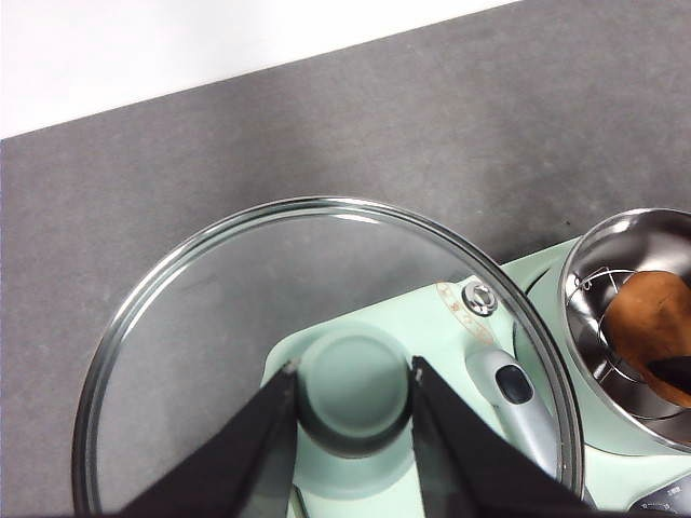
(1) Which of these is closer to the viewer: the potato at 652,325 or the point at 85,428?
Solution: point at 85,428
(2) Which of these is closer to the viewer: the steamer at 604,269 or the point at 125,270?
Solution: steamer at 604,269
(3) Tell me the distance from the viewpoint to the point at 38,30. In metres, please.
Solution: 0.405
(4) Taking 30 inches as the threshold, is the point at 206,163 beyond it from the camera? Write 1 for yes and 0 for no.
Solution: 0
